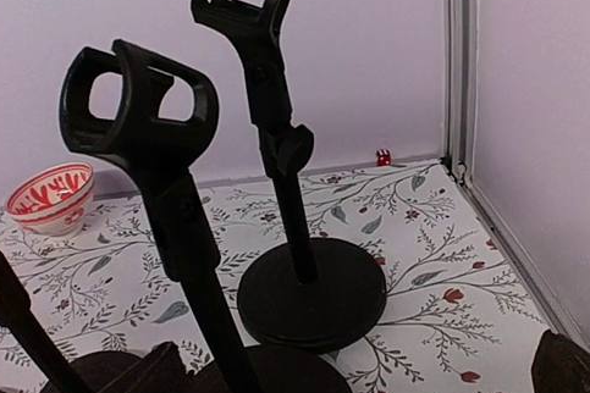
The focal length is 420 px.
Prompt: how far forward along the gripper's axis is the stand @ 313,297 relative to the finger tips
Response: 155mm

Prompt: Test item: indicate whether the stand @ 313,297 is located left or right of the gripper.
Response: left

